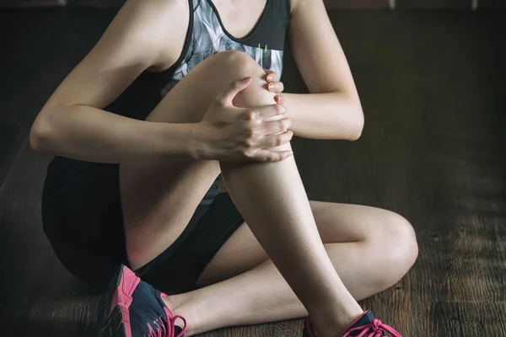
Q1. The black shorts — depth?
1. 4.0 m 2. 1.9 m 3. 1.3 m 4. 2.7 m
A1. 2. 1.9 m

